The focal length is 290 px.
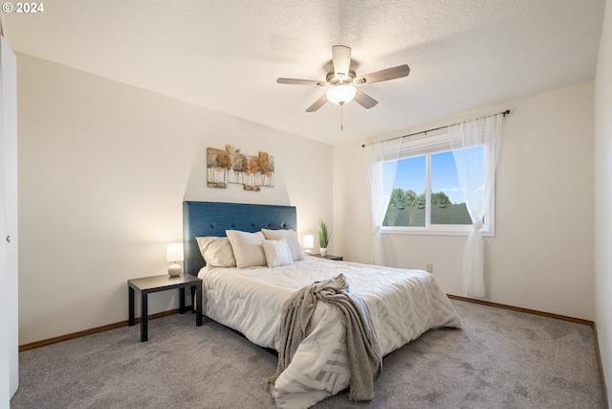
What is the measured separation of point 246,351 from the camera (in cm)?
240

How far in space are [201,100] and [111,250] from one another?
193cm

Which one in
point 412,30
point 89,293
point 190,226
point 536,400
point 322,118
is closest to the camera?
point 536,400

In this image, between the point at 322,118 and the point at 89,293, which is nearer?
the point at 89,293

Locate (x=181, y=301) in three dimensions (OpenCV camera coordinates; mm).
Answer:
(-1454, 1126, 3350)

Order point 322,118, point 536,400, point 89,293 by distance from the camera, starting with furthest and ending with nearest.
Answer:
point 322,118 > point 89,293 > point 536,400

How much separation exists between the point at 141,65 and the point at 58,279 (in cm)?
209

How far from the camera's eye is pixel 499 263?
354 cm

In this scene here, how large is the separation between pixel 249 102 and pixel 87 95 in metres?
1.60

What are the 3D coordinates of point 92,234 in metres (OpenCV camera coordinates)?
(-2.08, 0.29, 2.80)

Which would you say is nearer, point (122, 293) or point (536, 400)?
point (536, 400)

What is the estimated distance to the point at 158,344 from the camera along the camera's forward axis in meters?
2.53

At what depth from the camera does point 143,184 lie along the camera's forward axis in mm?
3146

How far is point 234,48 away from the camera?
7.86 feet

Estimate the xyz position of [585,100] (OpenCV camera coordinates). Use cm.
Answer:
(293, -109, 301)

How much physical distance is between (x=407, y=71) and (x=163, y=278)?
3.03 m

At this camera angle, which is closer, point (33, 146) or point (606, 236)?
point (606, 236)

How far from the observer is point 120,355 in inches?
91.2

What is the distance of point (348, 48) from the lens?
84.4 inches

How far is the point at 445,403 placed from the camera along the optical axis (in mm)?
1733

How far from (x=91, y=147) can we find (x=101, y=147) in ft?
0.28

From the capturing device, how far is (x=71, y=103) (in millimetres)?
2715

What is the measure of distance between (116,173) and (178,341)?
178 cm
